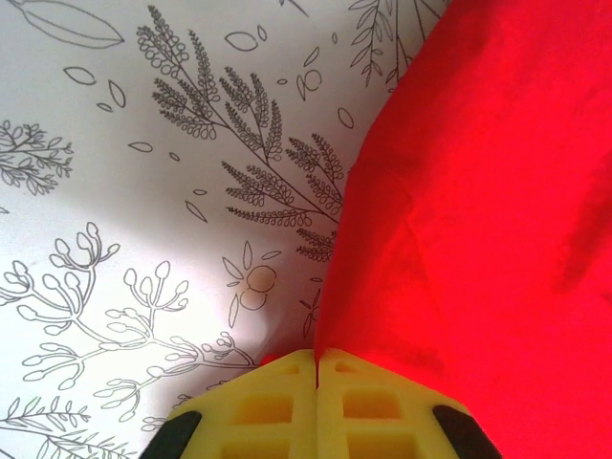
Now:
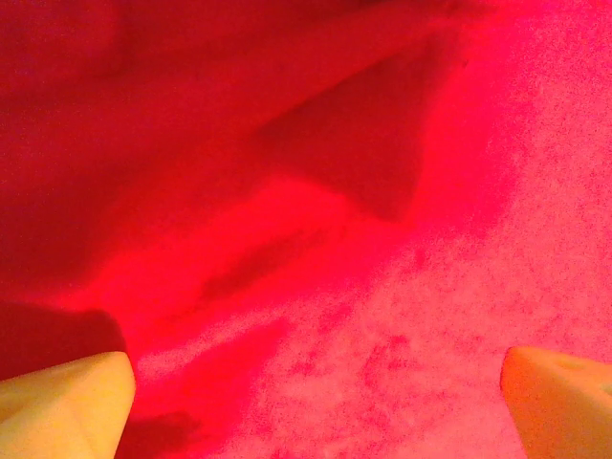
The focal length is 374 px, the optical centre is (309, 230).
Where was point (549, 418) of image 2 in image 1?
on the gripper
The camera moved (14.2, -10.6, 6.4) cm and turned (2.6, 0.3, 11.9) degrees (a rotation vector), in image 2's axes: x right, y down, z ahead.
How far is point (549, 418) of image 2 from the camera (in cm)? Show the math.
Same point in image 1: it moves with the camera, so can't triangulate
Depth ≈ 7.7 cm
